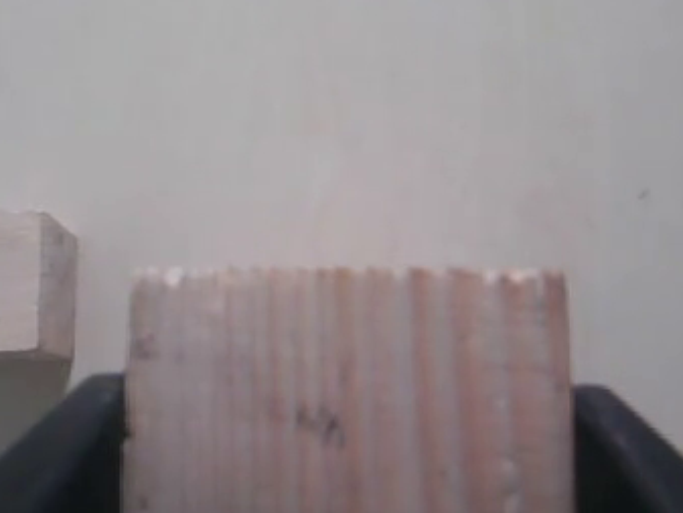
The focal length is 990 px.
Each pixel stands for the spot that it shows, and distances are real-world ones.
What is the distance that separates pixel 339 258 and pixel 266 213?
2.7 cm

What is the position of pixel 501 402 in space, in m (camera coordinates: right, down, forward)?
(0.017, 0.016, 0.109)

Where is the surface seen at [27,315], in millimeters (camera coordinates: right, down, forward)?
(-84, 16, 271)

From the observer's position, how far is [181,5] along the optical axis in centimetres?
32.9

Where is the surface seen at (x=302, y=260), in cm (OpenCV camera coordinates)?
(-1.2, 0.1, 31.2)

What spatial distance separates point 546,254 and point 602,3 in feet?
0.290

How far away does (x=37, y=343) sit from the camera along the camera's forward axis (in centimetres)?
27.0

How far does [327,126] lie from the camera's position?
321 mm

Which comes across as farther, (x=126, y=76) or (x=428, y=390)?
(x=126, y=76)

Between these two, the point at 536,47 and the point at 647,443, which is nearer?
the point at 647,443

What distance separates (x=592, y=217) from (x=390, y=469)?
0.222 m

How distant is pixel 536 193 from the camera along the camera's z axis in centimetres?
31.6

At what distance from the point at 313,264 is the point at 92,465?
21.6 centimetres

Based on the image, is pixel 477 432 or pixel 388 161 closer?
pixel 477 432

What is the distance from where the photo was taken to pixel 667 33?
1.068ft

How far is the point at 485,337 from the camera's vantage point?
0.110 metres

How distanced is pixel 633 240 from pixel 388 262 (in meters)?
0.077

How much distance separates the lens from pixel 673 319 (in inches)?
12.12

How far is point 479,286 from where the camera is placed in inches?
4.36

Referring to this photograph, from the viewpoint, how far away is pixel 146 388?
0.362 feet
